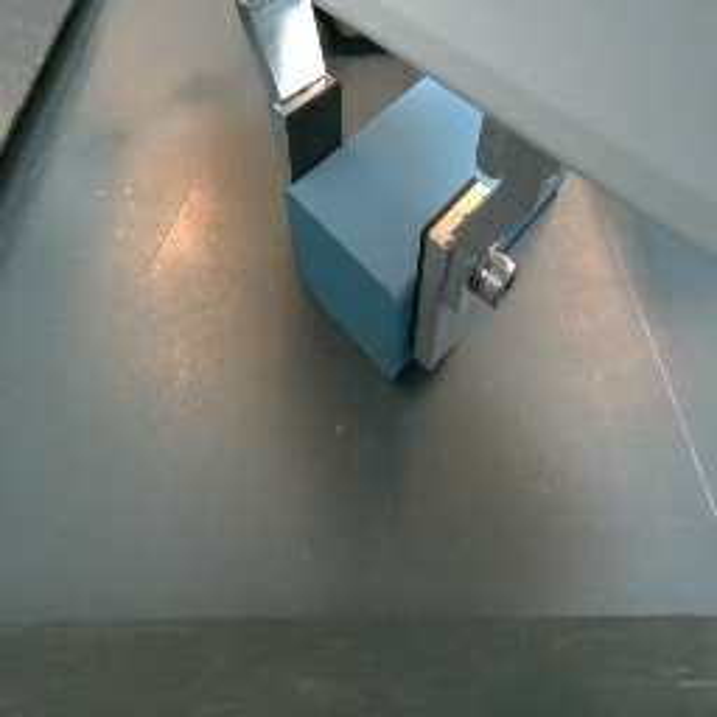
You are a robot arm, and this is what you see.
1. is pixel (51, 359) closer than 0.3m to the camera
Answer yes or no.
Yes.
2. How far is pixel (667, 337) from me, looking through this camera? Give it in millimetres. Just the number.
146
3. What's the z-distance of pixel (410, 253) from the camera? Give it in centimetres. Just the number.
13.4
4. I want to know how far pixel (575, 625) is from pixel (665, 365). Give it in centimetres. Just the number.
7.7
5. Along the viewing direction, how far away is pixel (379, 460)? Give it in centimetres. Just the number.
13.1
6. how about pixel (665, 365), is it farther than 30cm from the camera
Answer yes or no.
No.
